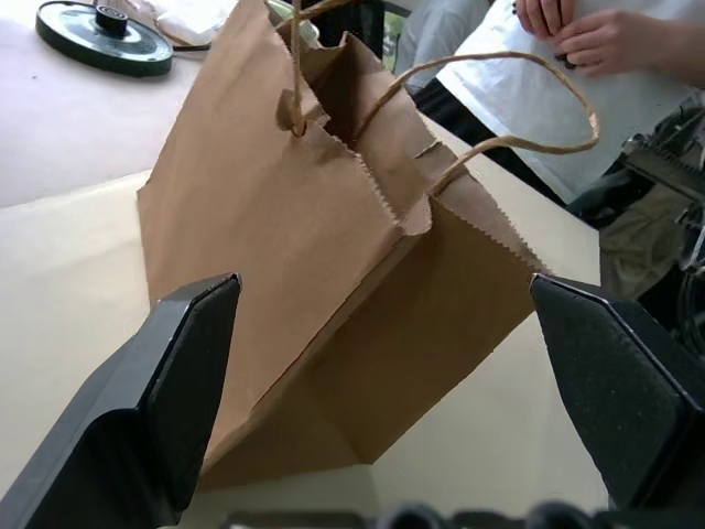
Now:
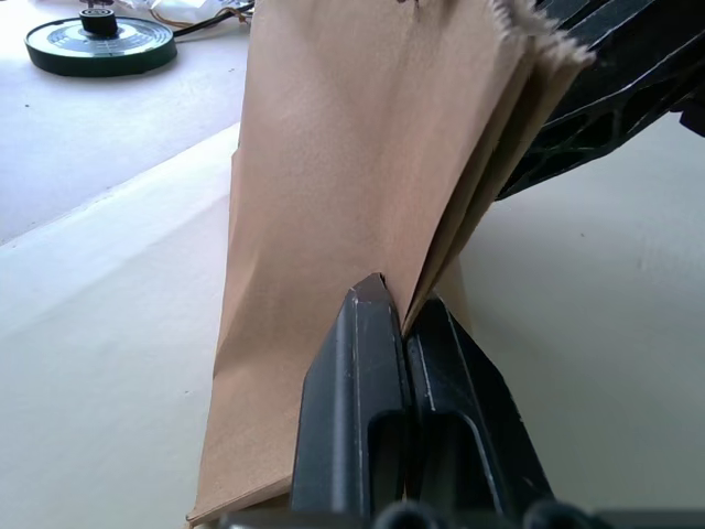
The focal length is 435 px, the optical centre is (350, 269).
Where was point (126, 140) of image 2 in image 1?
[123, 139]
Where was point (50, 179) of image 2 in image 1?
[57, 155]
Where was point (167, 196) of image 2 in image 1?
hidden
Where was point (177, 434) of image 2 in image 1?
hidden
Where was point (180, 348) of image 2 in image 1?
hidden
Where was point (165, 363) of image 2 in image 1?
hidden
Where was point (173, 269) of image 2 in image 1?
hidden
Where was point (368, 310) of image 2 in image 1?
on the gripper
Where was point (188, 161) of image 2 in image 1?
hidden
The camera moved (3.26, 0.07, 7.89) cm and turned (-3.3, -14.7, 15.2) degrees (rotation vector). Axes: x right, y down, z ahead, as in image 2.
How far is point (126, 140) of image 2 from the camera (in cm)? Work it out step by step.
Same point in image 1: (123, 139)
Lens distortion: small
Without the rotation = (123, 139) rotated by (3.3, 14.7, -15.2) degrees = (221, 171)
Disparity in x = 221 - 126 = 95 px
Pixels from centre = 221 - 350 = -129 px
Depth = (focal length * move right - pixels from centre * move ahead) / disparity = (435 * 3.26 - (-129) * 7.89) / 95 = (1418.1 - (-1017.81)) / 95 = 2435.91 / 95 = 25.6 cm
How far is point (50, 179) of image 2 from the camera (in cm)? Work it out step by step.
Same point in image 1: (57, 155)
Lens distortion: small
Without the rotation = (57, 155) rotated by (3.3, 14.7, -15.2) degrees = (175, 203)
Disparity in x = 175 - 50 = 125 px
Pixels from centre = 175 - 350 = -175 px
Depth = (focal length * move right - pixels from centre * move ahead) / disparity = (435 * 3.26 - (-175) * 7.89) / 125 = (1418.1 - (-1380.75)) / 125 = 2798.85 / 125 = 22.4 cm
